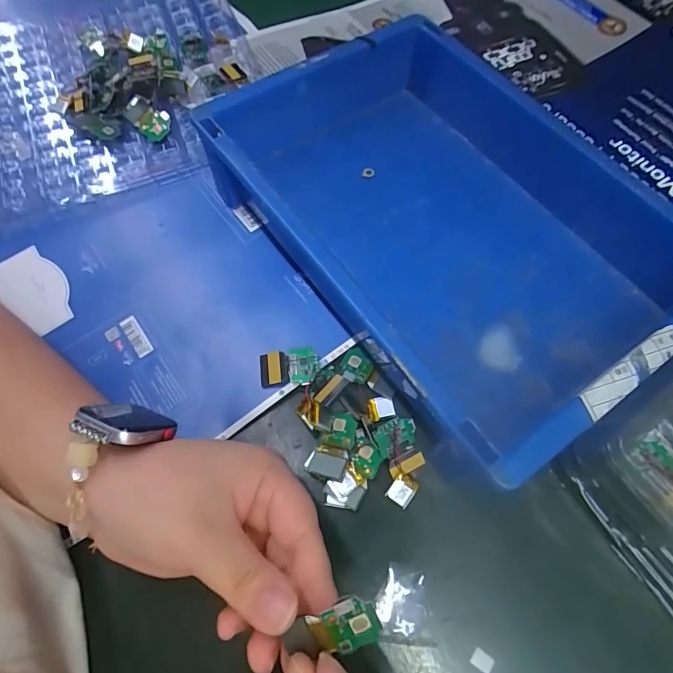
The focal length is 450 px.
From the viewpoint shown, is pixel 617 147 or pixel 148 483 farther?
pixel 617 147

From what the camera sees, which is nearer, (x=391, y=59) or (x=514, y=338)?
(x=514, y=338)

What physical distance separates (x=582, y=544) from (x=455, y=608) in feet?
0.264

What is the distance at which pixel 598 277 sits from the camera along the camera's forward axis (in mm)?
320

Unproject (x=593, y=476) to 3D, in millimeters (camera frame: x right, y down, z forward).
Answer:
(132, 72, 232)

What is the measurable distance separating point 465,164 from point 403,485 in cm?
26.0

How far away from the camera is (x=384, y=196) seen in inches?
13.61

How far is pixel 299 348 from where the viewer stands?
29.4cm

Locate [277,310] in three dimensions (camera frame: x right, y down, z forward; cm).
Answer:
(-4.1, -1.8, 31.4)

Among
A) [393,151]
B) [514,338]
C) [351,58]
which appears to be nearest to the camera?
[514,338]

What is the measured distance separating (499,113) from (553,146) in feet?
0.172

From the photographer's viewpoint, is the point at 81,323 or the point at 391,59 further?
the point at 391,59

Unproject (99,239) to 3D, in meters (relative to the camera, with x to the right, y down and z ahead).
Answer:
(-0.182, -0.075, 0.346)

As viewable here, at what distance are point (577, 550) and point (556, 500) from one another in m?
0.027

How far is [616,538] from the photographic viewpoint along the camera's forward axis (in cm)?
23.6

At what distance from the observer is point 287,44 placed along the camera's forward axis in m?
0.451

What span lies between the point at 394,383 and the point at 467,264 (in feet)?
0.351

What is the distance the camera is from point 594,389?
0.733ft

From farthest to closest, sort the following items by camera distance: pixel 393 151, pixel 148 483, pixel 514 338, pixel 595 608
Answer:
pixel 393 151 → pixel 514 338 → pixel 595 608 → pixel 148 483

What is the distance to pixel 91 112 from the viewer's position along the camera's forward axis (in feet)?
1.249

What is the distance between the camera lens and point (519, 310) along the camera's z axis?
0.303 meters

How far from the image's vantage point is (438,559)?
0.828ft

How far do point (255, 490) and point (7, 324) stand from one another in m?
0.187
